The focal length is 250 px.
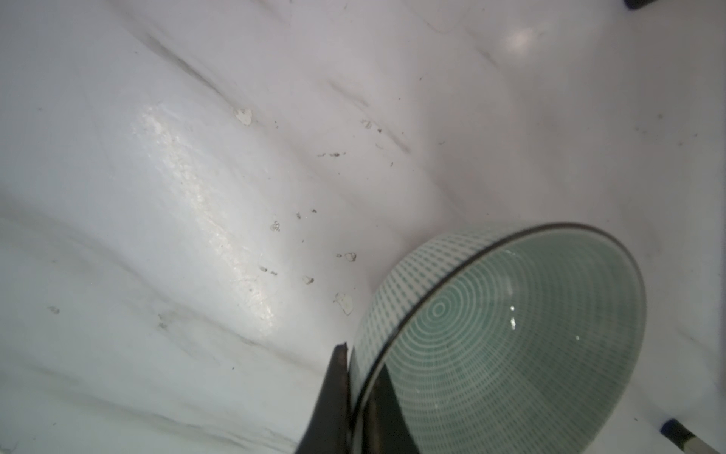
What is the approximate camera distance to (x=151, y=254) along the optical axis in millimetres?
112

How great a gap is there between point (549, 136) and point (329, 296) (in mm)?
136

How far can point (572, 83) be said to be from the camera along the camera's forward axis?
0.123 metres

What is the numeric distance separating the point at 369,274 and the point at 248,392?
90mm

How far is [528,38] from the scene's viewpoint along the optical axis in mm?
115

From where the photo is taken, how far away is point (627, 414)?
0.650 ft

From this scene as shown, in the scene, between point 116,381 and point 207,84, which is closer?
point 207,84

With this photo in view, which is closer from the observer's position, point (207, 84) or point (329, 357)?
point (207, 84)

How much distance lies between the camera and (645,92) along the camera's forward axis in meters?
0.131

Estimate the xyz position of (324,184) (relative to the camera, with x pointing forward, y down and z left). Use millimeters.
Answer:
(116, -13, 13)

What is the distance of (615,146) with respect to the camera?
0.136 m

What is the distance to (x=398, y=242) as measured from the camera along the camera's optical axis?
129mm

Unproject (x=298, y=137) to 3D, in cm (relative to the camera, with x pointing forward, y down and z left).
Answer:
(11.0, -3.1, 2.4)

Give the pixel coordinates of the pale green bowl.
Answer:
(511,334)

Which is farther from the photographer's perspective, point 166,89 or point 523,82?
point 523,82

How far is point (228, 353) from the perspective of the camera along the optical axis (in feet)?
0.426

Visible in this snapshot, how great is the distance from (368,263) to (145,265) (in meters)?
0.102

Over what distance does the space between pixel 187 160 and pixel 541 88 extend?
164 mm
